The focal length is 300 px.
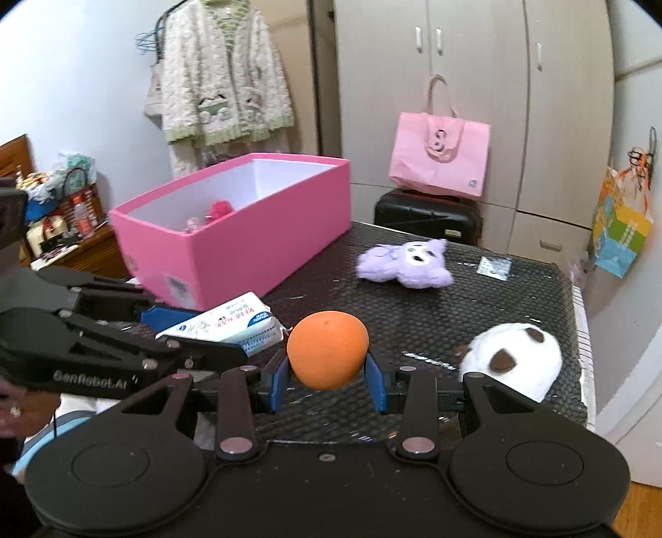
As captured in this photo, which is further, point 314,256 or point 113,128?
point 113,128

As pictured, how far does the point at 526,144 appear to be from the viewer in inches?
32.23

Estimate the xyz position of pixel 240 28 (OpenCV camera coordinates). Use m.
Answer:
(-0.342, -1.031, 0.869)

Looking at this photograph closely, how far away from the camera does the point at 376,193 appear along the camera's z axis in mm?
1186

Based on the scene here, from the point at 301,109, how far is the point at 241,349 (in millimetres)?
1341

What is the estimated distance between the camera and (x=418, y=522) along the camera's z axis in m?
0.04

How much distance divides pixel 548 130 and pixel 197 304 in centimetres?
114.3

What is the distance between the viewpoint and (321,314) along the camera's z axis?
0.15 metres

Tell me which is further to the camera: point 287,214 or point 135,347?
point 287,214

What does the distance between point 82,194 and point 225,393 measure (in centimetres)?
147.1

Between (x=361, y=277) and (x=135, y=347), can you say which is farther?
(x=361, y=277)

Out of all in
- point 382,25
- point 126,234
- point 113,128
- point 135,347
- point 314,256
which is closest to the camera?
point 135,347

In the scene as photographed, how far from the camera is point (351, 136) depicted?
110.0 cm

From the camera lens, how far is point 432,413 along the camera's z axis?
69 mm

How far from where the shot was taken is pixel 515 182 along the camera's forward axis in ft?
2.99

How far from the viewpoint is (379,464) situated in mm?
52

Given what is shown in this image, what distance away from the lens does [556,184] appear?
2.734 ft

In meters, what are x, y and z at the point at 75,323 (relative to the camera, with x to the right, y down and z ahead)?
(-0.125, 0.018, 0.116)

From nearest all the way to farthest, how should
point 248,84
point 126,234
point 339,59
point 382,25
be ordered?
1. point 126,234
2. point 382,25
3. point 339,59
4. point 248,84

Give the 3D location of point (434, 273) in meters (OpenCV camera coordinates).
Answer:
(0.115, -0.015, 0.316)

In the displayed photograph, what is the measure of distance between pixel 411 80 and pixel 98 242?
132.9cm

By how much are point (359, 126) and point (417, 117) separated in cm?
24.7

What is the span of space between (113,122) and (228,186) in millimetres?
1257
